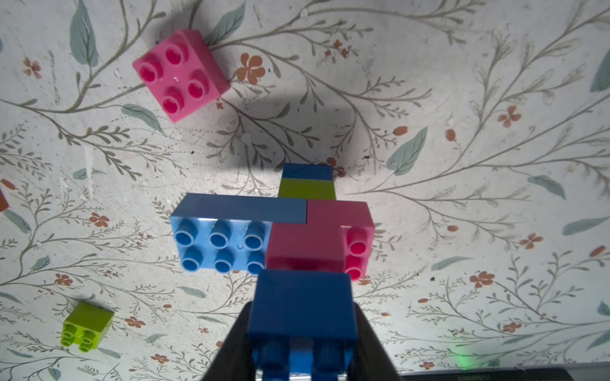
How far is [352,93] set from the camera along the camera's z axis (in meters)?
0.138

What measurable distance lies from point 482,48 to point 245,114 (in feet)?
0.441

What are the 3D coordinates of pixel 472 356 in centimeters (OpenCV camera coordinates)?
(17.9, 16.5, 26.9)

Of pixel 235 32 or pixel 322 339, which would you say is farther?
pixel 235 32

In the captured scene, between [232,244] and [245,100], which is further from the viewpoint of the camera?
[245,100]

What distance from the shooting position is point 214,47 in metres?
0.128

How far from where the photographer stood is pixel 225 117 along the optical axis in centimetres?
14.7

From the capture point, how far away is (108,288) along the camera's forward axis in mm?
229

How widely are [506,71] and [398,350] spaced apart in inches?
10.15

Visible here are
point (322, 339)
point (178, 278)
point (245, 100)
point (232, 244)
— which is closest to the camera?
point (322, 339)

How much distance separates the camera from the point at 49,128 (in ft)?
0.500

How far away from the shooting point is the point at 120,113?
0.147m

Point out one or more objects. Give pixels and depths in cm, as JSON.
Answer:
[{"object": "blue brick", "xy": [302, 310], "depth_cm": 7.7}]

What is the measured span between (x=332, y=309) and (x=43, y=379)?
1.496ft

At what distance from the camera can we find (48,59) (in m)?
0.132

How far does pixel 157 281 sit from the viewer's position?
22.2cm

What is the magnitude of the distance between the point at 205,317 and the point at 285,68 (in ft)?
0.755

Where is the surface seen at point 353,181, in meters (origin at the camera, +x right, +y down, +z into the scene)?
(0.033, -0.006, 0.167)
